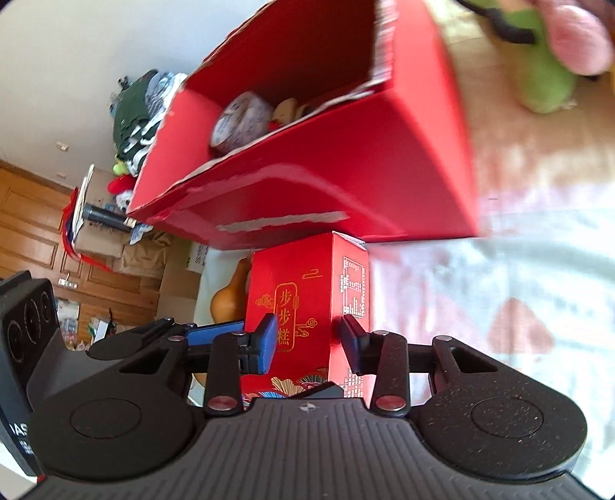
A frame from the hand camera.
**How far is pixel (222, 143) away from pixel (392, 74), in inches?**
10

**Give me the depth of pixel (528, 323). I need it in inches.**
5

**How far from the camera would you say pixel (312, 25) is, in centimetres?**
20

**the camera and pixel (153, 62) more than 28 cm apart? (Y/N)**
Y

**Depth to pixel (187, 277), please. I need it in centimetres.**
129

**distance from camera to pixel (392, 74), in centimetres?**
7

